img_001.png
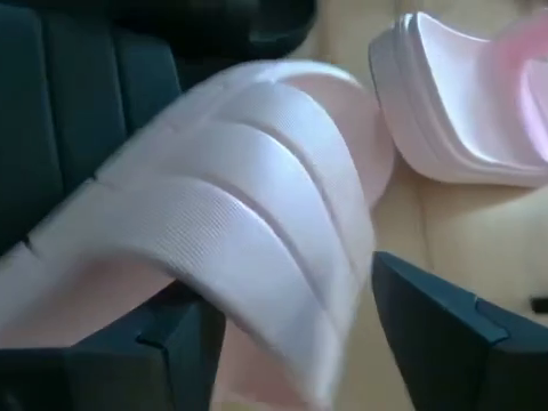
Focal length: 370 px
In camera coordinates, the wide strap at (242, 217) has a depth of 88 mm.
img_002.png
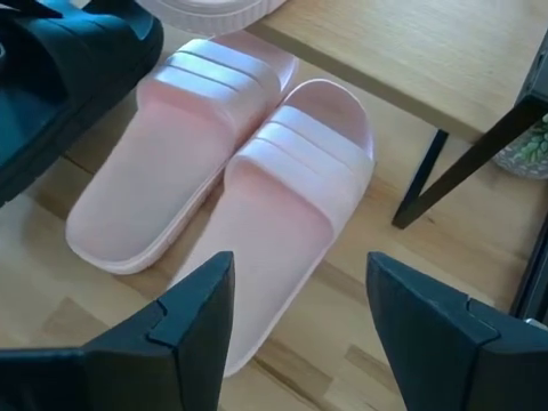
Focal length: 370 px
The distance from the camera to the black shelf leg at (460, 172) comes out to 198 mm.
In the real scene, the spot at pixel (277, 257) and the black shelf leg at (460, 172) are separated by 134 mm, point to point.
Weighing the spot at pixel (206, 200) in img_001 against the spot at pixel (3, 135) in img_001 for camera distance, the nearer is the spot at pixel (206, 200) in img_001.
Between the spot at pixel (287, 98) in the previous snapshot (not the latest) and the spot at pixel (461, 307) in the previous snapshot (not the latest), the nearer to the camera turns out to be the spot at pixel (461, 307) in the previous snapshot (not the latest).
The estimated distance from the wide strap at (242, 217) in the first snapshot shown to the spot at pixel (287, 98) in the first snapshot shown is 43 mm.
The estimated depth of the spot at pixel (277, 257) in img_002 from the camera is 272 mm.
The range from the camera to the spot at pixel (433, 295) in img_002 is 77 mm.
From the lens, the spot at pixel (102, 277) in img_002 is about 291 mm away.
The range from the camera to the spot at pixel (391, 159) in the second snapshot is 332 mm.
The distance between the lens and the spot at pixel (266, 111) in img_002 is 305 mm.
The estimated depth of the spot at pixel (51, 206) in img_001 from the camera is 107 mm.
